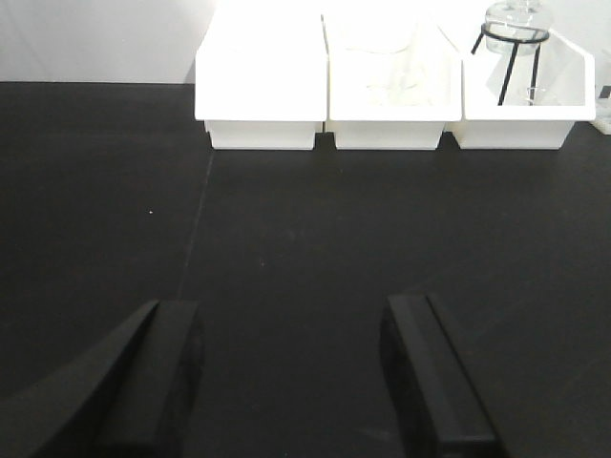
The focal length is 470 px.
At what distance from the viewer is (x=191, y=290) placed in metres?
0.401

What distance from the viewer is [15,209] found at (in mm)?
488

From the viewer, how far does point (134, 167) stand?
1.816ft

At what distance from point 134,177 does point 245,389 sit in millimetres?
300

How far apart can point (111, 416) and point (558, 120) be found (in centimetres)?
60.7

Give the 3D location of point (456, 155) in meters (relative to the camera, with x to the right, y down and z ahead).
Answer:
(0.205, -0.069, 0.585)

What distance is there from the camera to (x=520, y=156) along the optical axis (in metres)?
0.585

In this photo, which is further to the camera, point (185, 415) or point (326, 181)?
point (326, 181)

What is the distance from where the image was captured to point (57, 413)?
0.070 m

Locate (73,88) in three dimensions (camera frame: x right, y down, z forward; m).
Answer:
(-0.331, -0.187, 0.726)

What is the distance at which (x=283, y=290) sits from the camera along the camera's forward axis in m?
0.402

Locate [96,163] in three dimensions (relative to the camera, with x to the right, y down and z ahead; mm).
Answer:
(-228, -55, 558)

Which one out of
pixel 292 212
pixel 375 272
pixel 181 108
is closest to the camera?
pixel 375 272

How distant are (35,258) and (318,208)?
0.886 feet

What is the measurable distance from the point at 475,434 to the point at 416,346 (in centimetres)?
2.3

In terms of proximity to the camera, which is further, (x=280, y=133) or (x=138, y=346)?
(x=280, y=133)

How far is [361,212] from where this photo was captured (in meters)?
0.491

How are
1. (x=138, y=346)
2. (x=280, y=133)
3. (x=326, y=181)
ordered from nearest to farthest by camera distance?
(x=138, y=346), (x=326, y=181), (x=280, y=133)

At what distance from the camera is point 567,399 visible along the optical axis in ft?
1.066

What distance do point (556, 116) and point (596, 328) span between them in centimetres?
27.4

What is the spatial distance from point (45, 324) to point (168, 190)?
191 mm

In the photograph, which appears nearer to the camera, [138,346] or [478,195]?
[138,346]

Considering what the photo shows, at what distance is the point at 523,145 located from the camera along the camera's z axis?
59.3 cm
